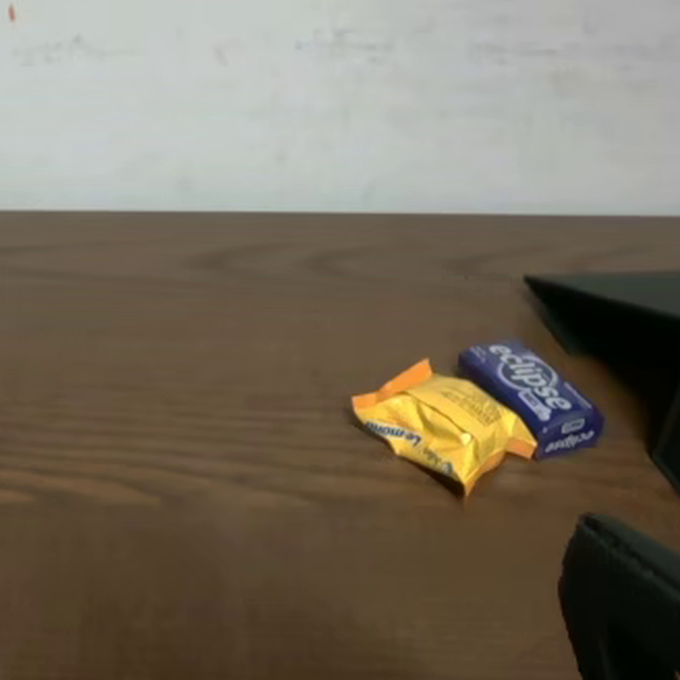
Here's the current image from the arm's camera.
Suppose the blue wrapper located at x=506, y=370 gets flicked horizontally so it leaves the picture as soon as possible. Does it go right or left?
Right.

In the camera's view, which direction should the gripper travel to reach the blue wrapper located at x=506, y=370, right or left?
Right.

